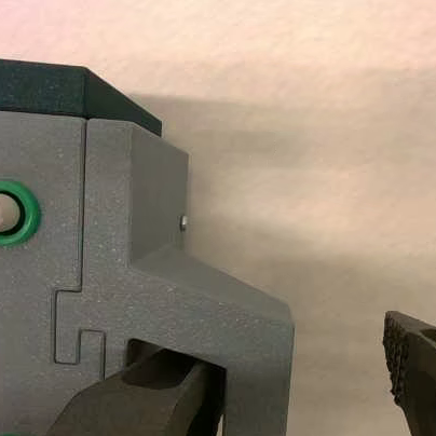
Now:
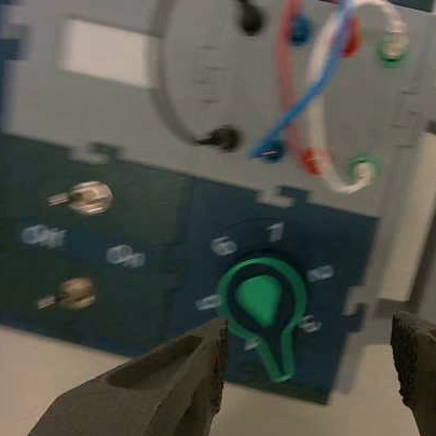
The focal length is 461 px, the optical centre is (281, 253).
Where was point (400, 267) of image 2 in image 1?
out of view
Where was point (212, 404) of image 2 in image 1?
on the gripper
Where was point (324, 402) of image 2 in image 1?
out of view
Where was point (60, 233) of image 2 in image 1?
out of view
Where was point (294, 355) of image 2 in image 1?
out of view
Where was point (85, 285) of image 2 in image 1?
out of view
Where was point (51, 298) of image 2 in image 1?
out of view
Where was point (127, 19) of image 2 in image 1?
out of view
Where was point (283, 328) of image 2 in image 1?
out of view
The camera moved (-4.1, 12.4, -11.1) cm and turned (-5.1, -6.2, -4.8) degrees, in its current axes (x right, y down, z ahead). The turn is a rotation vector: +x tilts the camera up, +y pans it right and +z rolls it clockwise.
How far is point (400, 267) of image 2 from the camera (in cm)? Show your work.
In image 1: out of view, so can't triangulate
Depth ≈ 32.6 cm
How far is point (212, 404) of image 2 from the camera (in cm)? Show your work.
In image 1: it moves with the camera, so can't triangulate
Depth ≈ 11.9 cm
